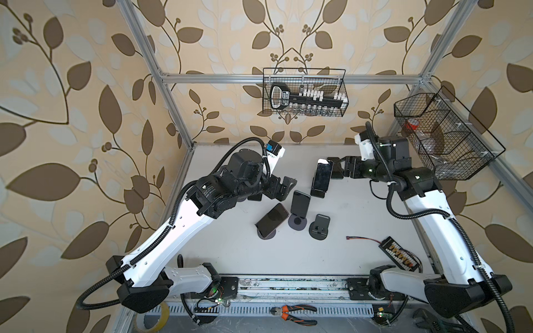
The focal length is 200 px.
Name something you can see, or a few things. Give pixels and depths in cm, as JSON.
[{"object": "silver phone at back", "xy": [321, 182], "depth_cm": 95.4}, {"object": "green phone", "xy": [301, 201], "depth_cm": 79.7}, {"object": "round black stand", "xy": [315, 230], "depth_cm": 84.5}, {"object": "black socket tool set", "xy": [281, 97], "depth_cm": 86.3}]
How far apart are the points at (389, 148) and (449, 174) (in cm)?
32.3
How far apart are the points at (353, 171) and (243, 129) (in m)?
0.753
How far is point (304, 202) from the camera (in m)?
0.798
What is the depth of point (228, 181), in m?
0.456
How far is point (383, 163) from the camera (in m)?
0.488
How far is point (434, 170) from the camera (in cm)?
65.4
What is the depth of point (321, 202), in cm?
99.0
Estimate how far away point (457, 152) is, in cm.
73.0
